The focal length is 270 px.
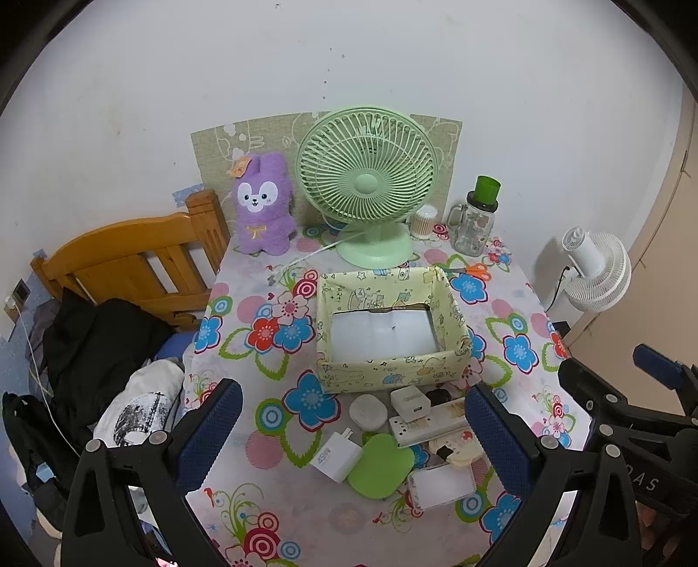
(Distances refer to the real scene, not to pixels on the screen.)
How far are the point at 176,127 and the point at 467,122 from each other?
644 millimetres

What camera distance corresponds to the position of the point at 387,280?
0.410 metres

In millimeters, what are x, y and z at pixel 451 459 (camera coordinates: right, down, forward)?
(126, 194, 280)

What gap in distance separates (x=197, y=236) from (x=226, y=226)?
0.255 ft

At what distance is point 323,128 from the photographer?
311 millimetres

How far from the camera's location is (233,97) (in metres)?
0.377

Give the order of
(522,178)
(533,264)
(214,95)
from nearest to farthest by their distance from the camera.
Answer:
(214,95), (522,178), (533,264)

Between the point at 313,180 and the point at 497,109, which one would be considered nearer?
the point at 313,180

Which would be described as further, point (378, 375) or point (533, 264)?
point (533, 264)

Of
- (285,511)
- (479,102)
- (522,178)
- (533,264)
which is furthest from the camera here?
(533,264)

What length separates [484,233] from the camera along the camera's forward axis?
521 mm

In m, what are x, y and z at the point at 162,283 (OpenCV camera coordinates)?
(-0.613, -0.068, 0.714)

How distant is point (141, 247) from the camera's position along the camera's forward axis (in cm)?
56.3

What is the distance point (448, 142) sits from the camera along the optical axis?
499 mm

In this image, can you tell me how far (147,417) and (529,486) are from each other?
25.82 inches

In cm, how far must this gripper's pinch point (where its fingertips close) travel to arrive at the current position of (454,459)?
25.4

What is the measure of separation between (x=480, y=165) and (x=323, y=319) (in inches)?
21.43

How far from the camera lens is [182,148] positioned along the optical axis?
1.420 feet

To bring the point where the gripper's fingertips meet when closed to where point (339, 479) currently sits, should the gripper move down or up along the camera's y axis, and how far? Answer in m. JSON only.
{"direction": "down", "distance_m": 0.179}

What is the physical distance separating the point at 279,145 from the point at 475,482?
69.7cm

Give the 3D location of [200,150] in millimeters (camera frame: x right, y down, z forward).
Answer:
(-332, -339, 450)

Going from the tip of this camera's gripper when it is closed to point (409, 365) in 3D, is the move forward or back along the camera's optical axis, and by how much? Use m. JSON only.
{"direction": "forward", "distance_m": 0.183}

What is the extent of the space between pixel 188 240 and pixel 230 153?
0.248m

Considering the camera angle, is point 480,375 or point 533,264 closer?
point 480,375

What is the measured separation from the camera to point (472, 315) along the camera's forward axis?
471 millimetres

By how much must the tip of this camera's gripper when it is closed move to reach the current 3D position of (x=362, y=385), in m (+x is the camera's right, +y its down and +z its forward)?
(0.015, 0.075, 0.222)

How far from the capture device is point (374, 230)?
0.550 metres
